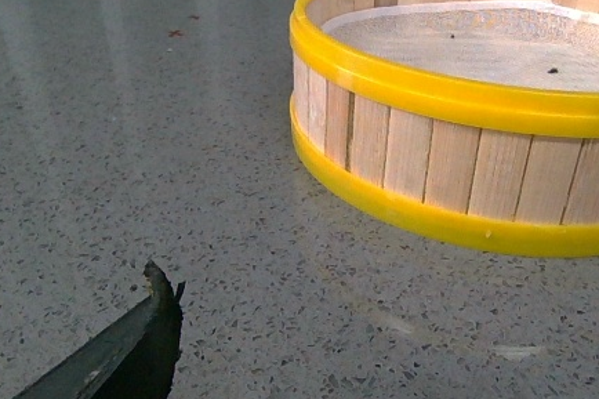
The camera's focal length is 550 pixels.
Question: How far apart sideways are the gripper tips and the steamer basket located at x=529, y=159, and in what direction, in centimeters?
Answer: 5 cm right

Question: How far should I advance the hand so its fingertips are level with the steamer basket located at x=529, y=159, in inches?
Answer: 4 in

